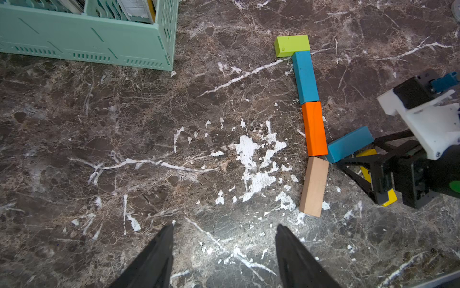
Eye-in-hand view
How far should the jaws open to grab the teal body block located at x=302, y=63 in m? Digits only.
0.034

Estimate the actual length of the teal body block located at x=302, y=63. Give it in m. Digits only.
0.088

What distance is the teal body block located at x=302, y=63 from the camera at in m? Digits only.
0.292

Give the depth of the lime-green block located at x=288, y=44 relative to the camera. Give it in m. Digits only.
0.293

